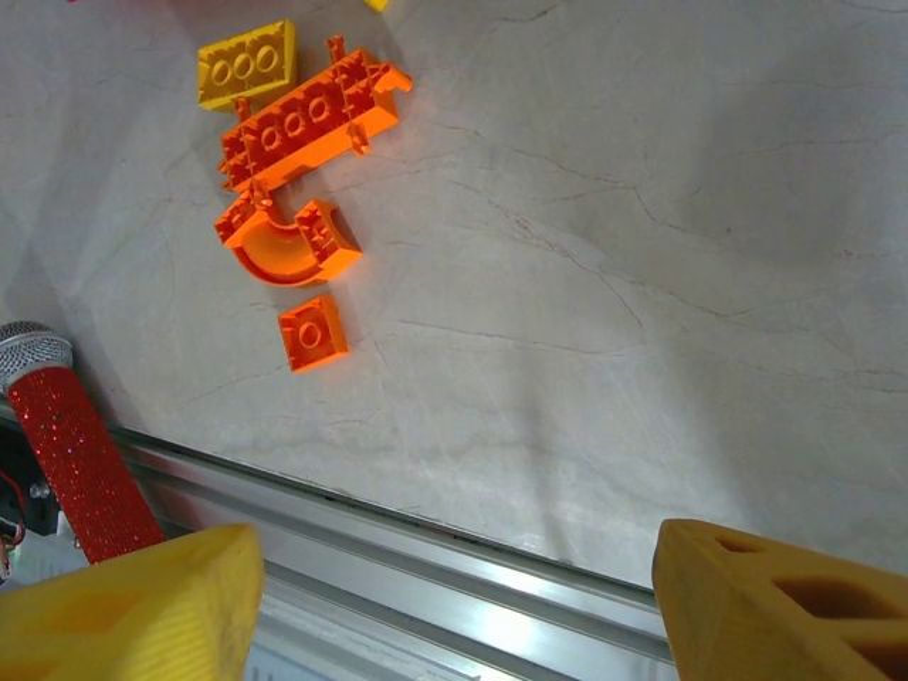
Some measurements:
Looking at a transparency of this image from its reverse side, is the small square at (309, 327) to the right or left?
right
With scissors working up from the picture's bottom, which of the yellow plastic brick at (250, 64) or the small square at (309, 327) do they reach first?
the small square
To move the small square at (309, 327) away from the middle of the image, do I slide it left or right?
left
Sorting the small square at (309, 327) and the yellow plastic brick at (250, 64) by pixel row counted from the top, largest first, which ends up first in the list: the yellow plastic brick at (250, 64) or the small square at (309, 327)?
the small square
